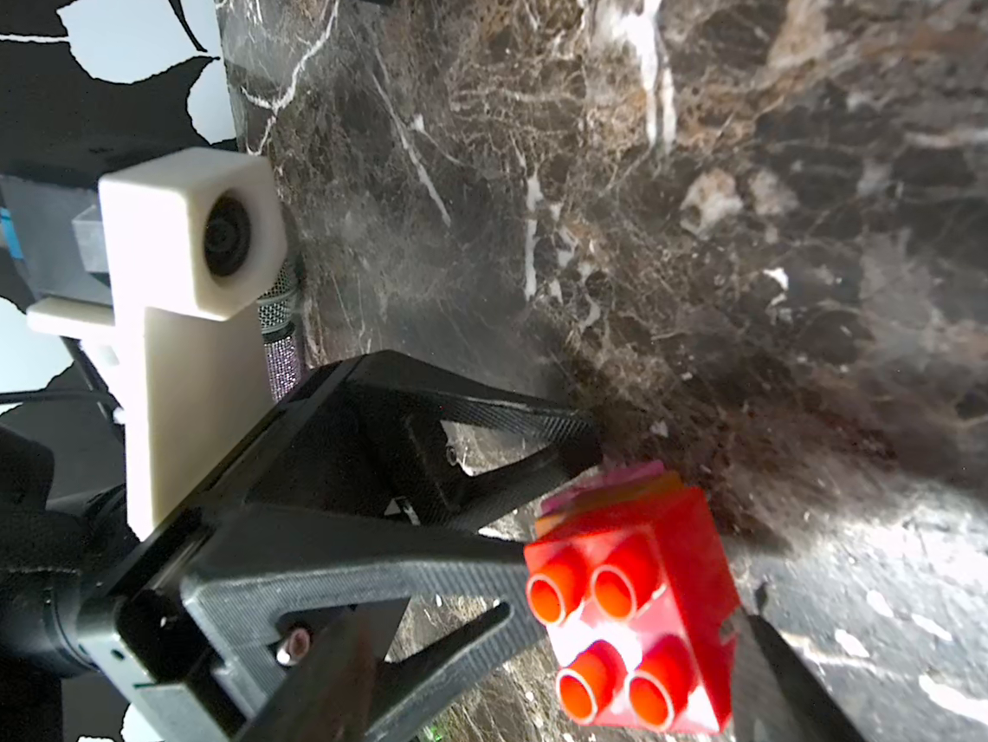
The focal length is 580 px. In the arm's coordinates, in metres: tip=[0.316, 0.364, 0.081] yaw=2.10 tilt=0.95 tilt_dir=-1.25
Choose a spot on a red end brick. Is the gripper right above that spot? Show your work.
Red end brick: pixel (628, 625)
Where the gripper would land: (627, 587)
Gap right in the image ≈ 0.000 m
Gap up in the image ≈ -0.008 m
Image right, in the arm's axes = (cos(yaw), sin(yaw)) = (cos(2.10), sin(2.10)) = (-0.505, 0.863)
Image up, in the arm's axes = (-sin(yaw), cos(yaw)) = (-0.863, -0.505)
Move = gap right * image right + gap up * image up = 0.000 * (-0.505, 0.863) + (-0.008) * (-0.863, -0.505) = (0.007, 0.004) m
Target = tip + move = (0.316, 0.364) + (0.007, 0.004) = (0.323, 0.368) m
Length of the move = sqrt(0.007^2 + 0.004^2) = 0.008 m
Lined up (within 0.02 m)? 0.008 < 0.02, so yes
